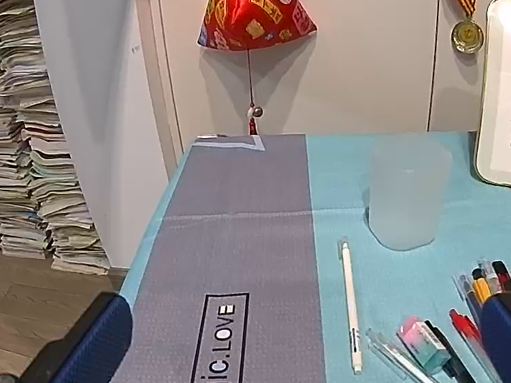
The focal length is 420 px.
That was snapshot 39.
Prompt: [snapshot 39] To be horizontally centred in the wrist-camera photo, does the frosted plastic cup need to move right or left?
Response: left

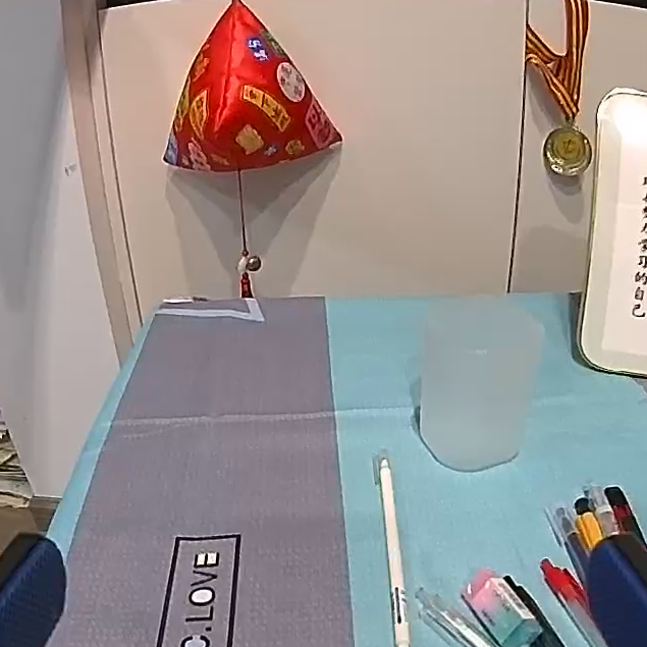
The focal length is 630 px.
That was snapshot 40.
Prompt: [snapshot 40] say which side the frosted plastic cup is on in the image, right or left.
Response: right

